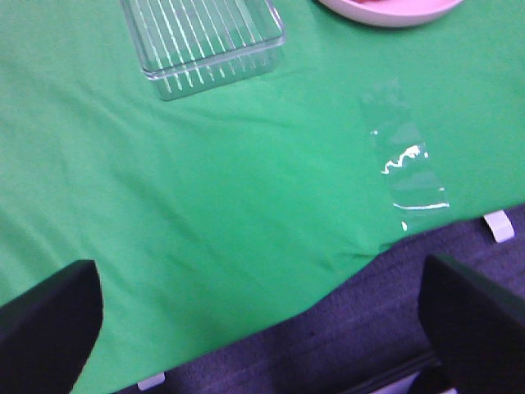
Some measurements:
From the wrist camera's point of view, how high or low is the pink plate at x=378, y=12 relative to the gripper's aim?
A correction of 8.3 cm up.
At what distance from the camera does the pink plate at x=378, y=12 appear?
Maybe 40.5 cm.
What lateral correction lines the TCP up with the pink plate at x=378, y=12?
12.1 cm to the right, more or less.
